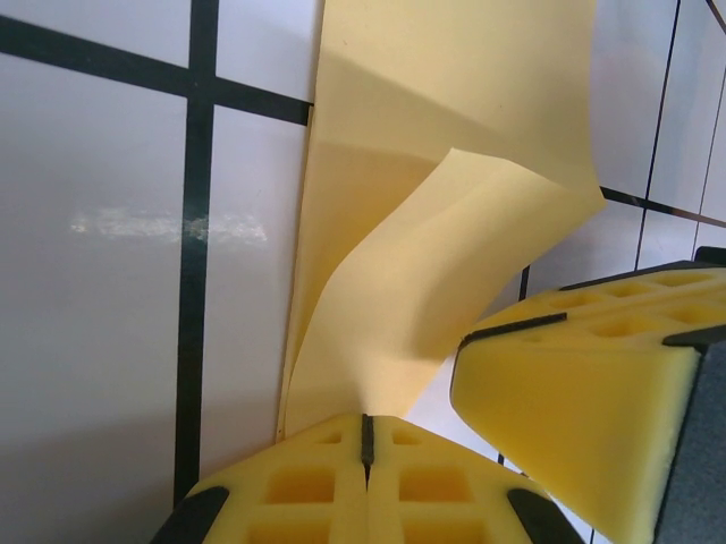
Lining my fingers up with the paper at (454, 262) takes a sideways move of 21 mm to the right.
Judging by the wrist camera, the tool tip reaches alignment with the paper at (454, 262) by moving up.
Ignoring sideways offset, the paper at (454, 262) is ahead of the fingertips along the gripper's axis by 28 mm.
